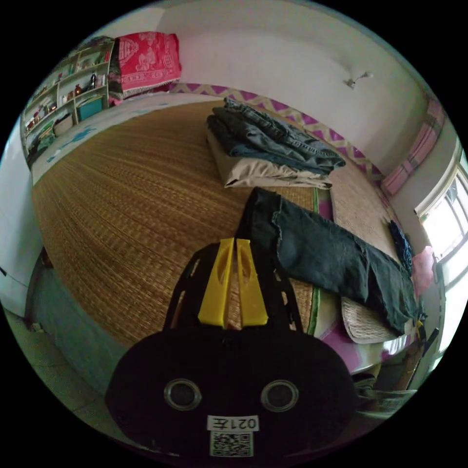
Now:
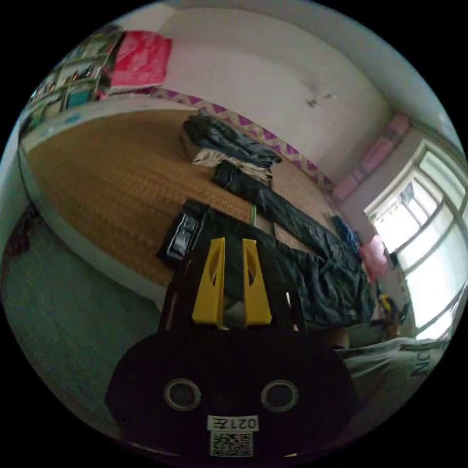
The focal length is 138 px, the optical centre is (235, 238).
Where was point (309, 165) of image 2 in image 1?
[356, 152]
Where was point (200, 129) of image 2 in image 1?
[230, 127]
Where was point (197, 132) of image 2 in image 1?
[227, 132]
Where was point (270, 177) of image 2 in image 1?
[329, 185]
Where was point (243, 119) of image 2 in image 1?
[277, 104]
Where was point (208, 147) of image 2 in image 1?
[247, 156]
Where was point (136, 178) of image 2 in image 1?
[143, 233]
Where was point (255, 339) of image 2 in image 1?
on the gripper
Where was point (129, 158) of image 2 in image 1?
[134, 190]
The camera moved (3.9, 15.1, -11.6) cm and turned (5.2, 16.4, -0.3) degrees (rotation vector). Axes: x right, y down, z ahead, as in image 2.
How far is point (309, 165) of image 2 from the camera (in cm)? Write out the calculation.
Same point in image 1: (356, 152)
Lens distortion: too large to triangulate
Depth ≈ 189.6 cm
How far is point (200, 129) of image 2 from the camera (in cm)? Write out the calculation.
Same point in image 1: (230, 127)
Lens distortion: too large to triangulate
Depth ≈ 40.3 cm
